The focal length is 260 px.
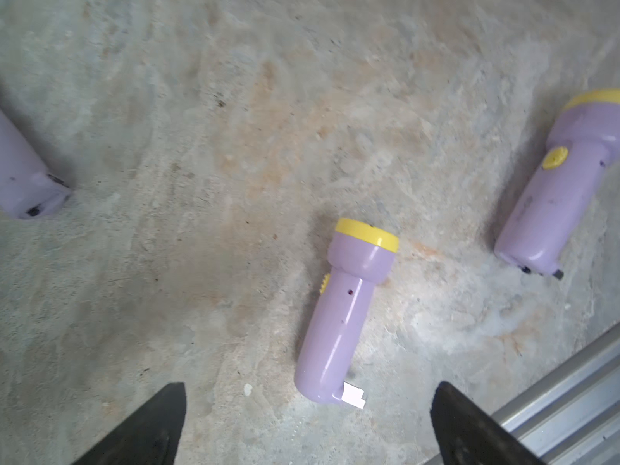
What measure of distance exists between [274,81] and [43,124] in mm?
182

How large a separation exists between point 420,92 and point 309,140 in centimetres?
9.7

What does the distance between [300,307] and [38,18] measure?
29.2cm

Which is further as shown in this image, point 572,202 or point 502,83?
point 502,83

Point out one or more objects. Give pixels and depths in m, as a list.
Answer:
- marbled worktop (188, 160): 0.207 m

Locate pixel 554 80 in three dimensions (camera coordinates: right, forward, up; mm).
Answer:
(202, 221, 117)

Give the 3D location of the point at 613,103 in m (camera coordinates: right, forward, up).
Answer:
(0.204, 0.180, 0.081)

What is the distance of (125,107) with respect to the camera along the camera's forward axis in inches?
8.11

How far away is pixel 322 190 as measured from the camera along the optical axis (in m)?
0.21

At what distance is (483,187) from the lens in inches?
8.51

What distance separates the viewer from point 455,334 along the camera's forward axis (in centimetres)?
21.1

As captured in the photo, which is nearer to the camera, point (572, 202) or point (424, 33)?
point (572, 202)

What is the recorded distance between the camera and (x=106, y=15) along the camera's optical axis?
20.8 cm

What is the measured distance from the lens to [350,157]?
0.695ft

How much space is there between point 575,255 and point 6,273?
45.7 cm

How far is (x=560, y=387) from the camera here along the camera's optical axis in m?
0.21

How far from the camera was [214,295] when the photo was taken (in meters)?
0.20

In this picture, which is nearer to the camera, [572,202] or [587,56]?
[572,202]
